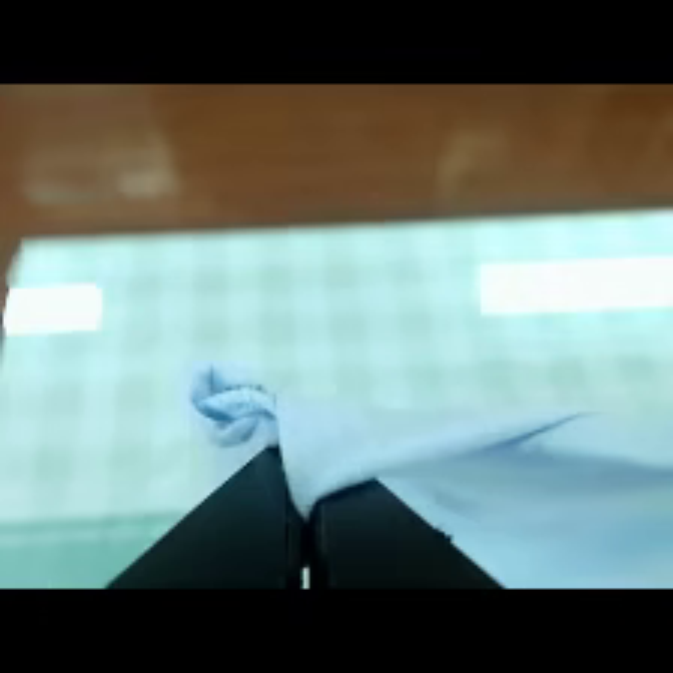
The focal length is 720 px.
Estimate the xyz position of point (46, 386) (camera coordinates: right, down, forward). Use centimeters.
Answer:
(-28.8, 4.1, 77.9)

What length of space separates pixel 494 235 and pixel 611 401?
252 mm

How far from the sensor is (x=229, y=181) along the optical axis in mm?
949

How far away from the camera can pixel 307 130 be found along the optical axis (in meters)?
1.004

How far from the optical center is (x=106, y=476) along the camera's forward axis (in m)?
0.719

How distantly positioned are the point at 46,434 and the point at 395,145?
585 mm

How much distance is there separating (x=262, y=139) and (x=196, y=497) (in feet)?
1.711

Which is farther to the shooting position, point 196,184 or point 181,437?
point 196,184

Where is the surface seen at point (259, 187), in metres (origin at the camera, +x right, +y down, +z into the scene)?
(-0.070, -0.210, 0.942)

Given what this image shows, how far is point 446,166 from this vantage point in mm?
965

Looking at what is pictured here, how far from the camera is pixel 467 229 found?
2.957 ft

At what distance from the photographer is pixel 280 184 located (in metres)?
0.945

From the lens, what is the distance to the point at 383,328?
820mm

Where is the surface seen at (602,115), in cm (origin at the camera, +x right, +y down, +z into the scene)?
(40.7, -32.8, 101.8)

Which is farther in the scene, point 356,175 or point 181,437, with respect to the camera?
point 356,175

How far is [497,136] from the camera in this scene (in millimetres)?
996

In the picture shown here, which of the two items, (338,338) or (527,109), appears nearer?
(338,338)

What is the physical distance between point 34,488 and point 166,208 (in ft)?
1.279

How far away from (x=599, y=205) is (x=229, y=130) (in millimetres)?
504

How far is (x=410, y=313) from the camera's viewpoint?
832 mm

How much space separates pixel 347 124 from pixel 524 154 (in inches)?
9.69
